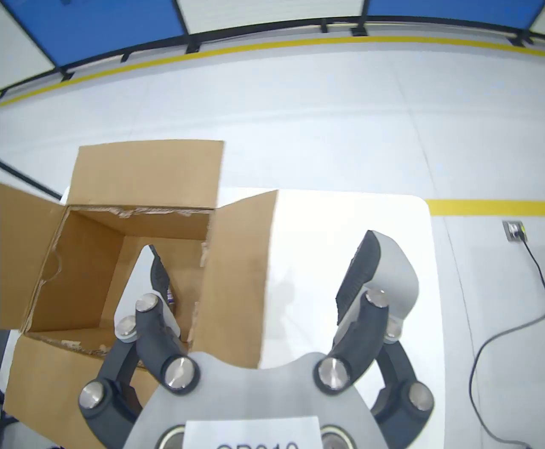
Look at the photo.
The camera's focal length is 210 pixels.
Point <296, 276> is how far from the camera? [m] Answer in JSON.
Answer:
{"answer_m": 0.427}
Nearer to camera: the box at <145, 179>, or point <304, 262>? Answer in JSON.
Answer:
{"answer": "box at <145, 179>"}
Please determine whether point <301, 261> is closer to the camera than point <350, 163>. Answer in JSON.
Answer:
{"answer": true}
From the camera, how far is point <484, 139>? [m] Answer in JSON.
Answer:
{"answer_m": 1.161}
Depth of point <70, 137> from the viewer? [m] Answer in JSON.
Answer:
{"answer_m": 1.581}
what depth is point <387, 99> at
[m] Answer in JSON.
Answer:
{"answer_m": 1.367}
